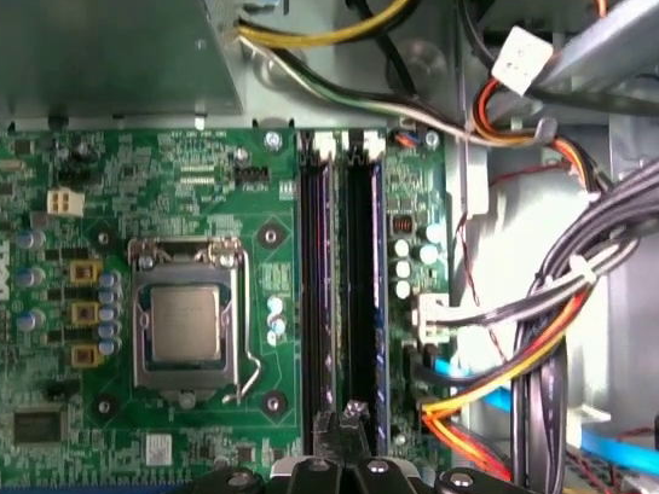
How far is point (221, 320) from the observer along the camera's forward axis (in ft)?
0.686

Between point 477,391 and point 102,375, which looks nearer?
point 477,391

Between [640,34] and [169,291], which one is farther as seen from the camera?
[169,291]

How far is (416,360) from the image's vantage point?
0.662 ft

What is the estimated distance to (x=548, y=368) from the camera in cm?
17.2

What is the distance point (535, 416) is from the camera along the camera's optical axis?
17.1 centimetres

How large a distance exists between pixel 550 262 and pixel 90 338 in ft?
0.639

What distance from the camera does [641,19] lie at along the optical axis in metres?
0.115

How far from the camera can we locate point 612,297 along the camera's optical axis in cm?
24.6

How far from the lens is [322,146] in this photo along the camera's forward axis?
21.0 centimetres

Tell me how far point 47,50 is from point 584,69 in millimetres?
168

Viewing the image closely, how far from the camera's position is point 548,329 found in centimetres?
17.2

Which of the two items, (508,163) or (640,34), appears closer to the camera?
(640,34)

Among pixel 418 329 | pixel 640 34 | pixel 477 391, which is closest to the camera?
pixel 640 34

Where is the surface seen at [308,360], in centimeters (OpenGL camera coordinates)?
(-0.9, -5.1, -21.5)

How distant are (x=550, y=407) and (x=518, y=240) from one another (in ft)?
0.313

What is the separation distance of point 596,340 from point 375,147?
15.2 centimetres

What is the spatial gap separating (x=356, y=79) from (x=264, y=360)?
5.51 inches

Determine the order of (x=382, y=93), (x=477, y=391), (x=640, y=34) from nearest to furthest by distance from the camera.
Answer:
1. (x=640, y=34)
2. (x=477, y=391)
3. (x=382, y=93)

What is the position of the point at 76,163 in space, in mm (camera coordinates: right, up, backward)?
(-114, 38, -211)

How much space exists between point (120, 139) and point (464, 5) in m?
0.154

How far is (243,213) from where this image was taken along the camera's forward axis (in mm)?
217

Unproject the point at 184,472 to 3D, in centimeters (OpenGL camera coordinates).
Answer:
(-6.5, -10.1, -21.1)
